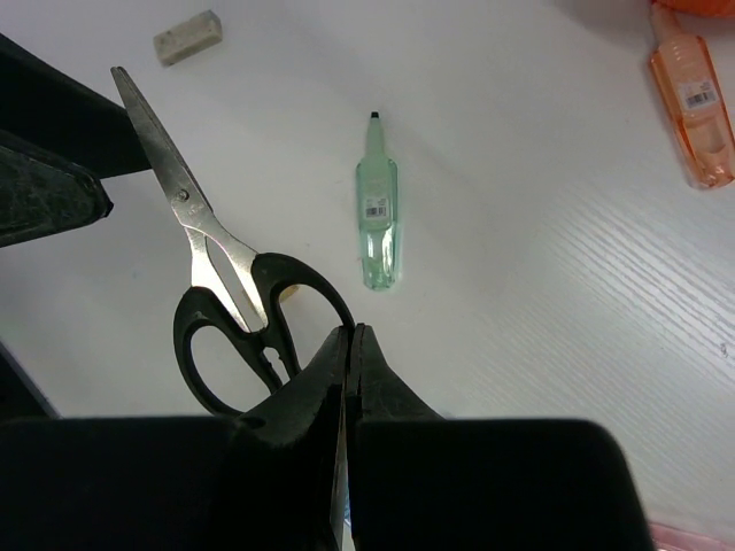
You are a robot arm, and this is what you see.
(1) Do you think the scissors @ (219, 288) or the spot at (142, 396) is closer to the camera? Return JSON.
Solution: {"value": "scissors @ (219, 288)"}
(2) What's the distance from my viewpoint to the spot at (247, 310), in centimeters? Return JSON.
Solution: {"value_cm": 14.9}
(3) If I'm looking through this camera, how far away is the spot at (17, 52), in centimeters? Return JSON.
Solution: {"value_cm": 14.2}
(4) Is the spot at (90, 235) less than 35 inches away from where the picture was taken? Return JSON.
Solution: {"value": true}
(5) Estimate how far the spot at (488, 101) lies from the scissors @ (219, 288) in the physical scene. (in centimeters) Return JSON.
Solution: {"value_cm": 21.7}
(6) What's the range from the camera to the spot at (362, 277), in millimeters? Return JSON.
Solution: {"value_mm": 302}
